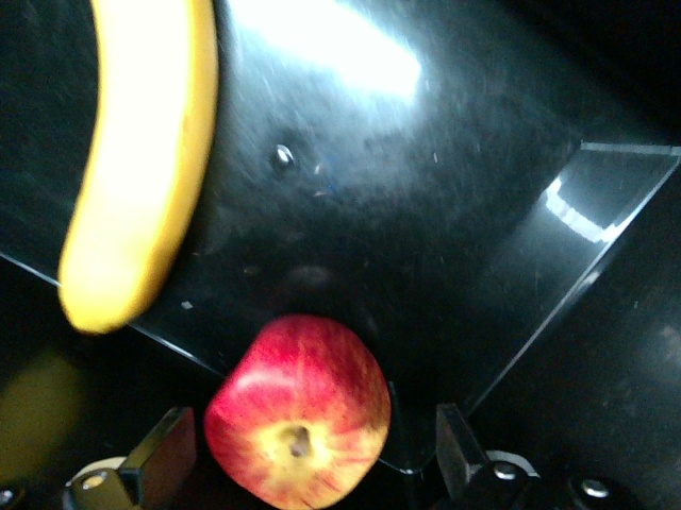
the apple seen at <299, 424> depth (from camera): 0.147 metres
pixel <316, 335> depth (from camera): 0.165 metres
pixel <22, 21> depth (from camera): 0.165 metres
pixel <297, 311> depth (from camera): 0.201 metres
